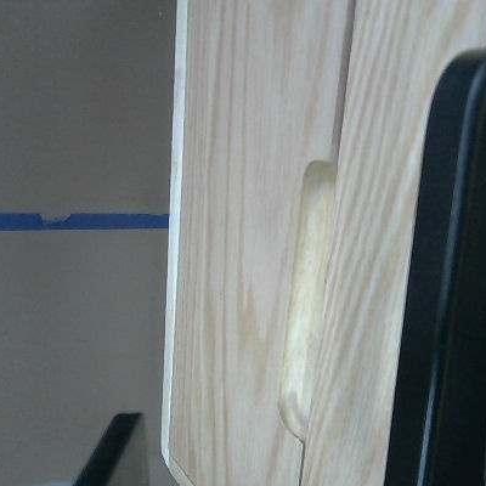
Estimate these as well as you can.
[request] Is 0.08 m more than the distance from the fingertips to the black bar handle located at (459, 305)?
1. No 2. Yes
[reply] 2. Yes
